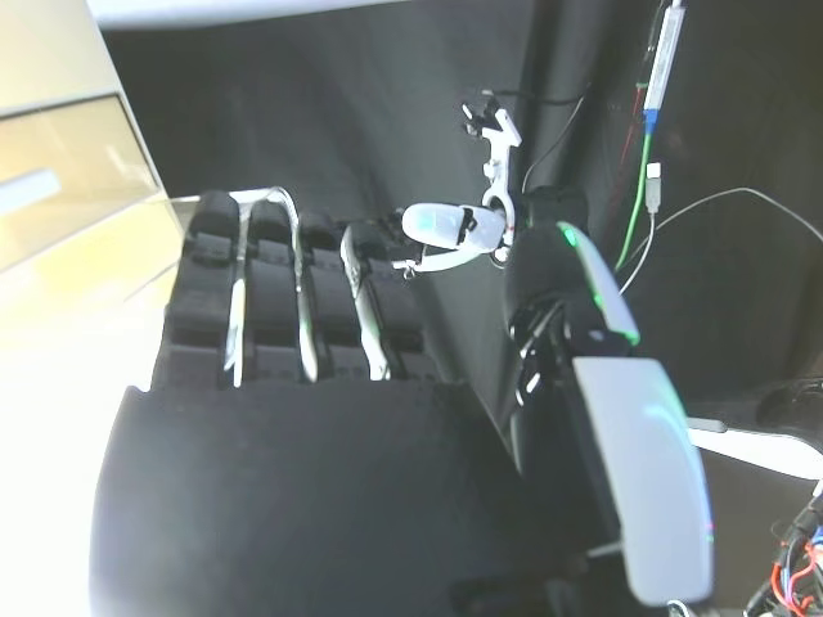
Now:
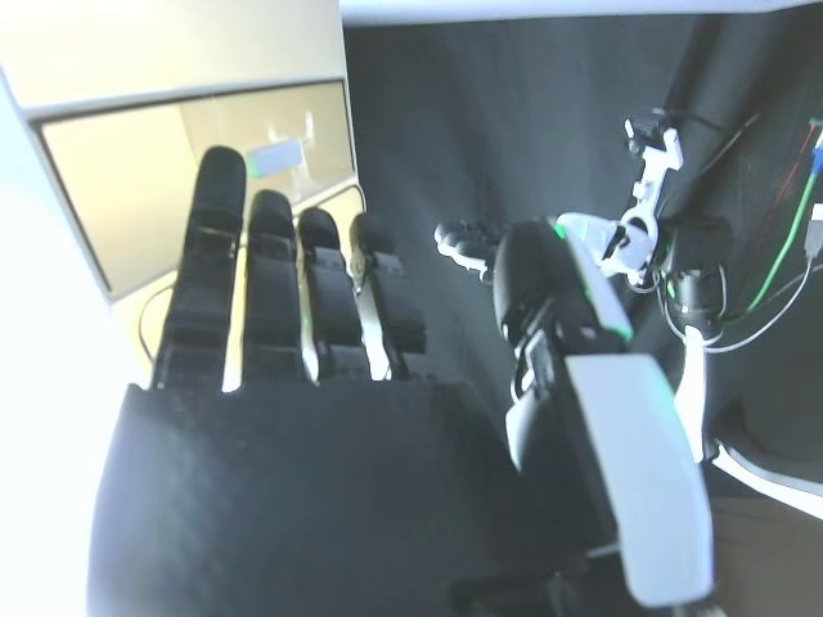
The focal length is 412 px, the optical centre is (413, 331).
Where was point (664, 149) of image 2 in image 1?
[500, 129]
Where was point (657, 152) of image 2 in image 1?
[494, 132]
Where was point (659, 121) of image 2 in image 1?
[488, 102]
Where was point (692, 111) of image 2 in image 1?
[546, 85]
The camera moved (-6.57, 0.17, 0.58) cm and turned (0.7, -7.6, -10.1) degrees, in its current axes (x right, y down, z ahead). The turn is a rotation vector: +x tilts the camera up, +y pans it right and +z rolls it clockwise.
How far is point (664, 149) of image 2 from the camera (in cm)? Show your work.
Same point in image 1: (500, 129)
Lens distortion: too large to triangulate
Estimated depth ~ 37.0 cm
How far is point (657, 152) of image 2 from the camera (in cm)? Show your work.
Same point in image 1: (494, 132)
Lens distortion: too large to triangulate
Estimated depth ~ 37.6 cm
